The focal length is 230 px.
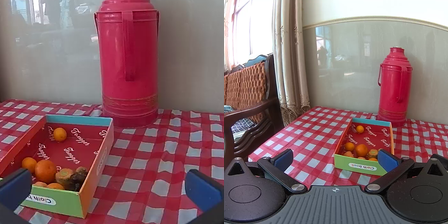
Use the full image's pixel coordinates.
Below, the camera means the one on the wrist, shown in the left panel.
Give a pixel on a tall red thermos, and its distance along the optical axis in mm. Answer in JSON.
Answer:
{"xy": [130, 55], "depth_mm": 493}

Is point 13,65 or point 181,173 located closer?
point 181,173

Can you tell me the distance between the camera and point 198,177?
0.11 m

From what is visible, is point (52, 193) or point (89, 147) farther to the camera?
point (89, 147)

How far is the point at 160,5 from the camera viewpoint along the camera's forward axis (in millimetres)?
588

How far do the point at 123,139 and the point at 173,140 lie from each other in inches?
4.43

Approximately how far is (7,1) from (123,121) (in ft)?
1.92

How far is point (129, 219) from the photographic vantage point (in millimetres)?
331

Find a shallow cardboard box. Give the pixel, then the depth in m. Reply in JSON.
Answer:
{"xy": [96, 176], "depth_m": 0.388}

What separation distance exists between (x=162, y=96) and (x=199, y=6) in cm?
28.1

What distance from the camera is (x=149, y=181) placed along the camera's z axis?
0.41 meters

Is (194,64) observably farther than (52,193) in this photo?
Yes

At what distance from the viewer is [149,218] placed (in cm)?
32.9

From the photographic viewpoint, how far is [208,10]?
553 mm

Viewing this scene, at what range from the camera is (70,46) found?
2.348 feet

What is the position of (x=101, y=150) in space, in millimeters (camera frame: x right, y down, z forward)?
(-19, 67, 412)

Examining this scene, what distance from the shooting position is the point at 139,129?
574 mm

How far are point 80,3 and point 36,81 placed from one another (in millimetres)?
315

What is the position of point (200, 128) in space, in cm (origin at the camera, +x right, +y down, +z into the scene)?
(21.7, 3.9, 55.3)
